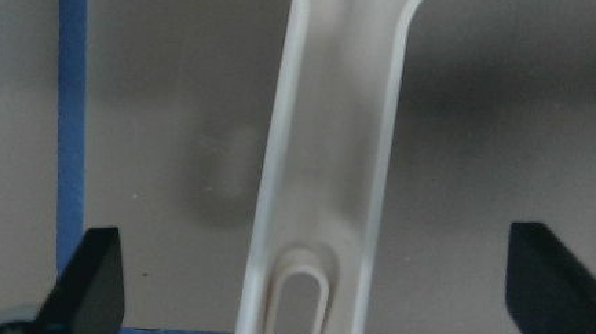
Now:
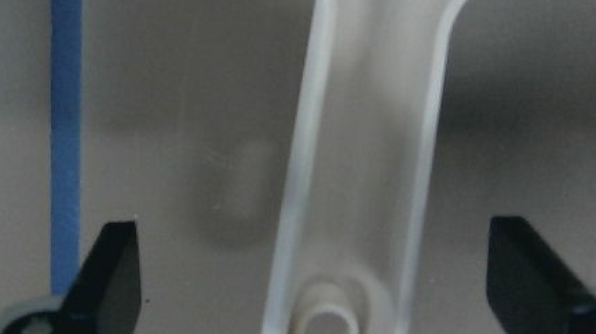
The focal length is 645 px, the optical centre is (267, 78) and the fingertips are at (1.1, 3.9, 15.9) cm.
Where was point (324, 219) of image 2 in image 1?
[299, 192]
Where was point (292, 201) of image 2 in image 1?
[269, 175]
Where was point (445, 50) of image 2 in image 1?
[404, 43]
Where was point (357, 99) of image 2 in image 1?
[329, 88]
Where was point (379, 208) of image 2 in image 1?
[350, 182]
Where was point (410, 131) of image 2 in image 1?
[374, 116]
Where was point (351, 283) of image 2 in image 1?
[323, 249]
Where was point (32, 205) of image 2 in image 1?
[39, 185]
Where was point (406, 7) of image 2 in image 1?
[372, 5]
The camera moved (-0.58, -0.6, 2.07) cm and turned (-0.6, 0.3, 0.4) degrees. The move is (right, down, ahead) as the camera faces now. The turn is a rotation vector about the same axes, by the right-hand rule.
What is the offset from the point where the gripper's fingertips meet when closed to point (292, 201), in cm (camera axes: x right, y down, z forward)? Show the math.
Same point in image 1: (269, 175)
Lens distortion: small
Corrected for the turn = (269, 175) rotated by (0.6, -0.3, -0.4) degrees = (266, 168)
Disparity in y = 168 − 201 = -33 px
Pixels from centre = 168 − 78 = 90 px
Depth = (focal length × move down − pixels from centre × move ahead) / disparity = (645 × (-0.6) − 90 × 2.07) / (-33) = (-387 − 186.3) / (-33) = -573.3 / (-33) = 17.4 cm
Right of the camera = (x − centre x) × depth / focal length = (292 − 267) × 17.4 / 645 = 0.7 cm
Down from the camera = (y − centre y) × depth / focal length = (201 − 78) × 17.4 / 645 = 3.3 cm
From the fingertips = (right, down, depth) − fingertips = (0.7, 3.3, 17.4) − (1.1, 3.9, 15.9) = (-0.4, -0.6, 1.5) cm
Would the fingertips close on that exact spot? no
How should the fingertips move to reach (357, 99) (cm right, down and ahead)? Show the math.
Same point in image 1: (329, 88)
Lens distortion: small
Corrected for the turn = (329, 88) rotated by (0.6, -0.3, -0.4) degrees = (326, 81)
Disparity in x = 326 − 357 = -31 px
Pixels from centre = 326 − 267 = 59 px
Depth = (focal length × move right − pixels from centre × move ahead) / disparity = (645 × (-0.58) − 59 × 2.07) / (-31) = (-374.1 − 122.13) / (-31) = -496.23 / (-31) = 16.0 cm
Right of the camera = (x − centre x) × depth / focal length = (357 − 267) × 16.0 / 645 = 2.2 cm
Down from the camera = (y − centre y) × depth / focal length = (99 − 78) × 16.0 / 645 = 0.5 cm
From the fingertips = (right, down, depth) − fingertips = (2.2, 0.5, 16.0) − (1.1, 3.9, 15.9) = (1.1, -3.4, 0.1) cm
Would the fingertips close on that exact spot? no
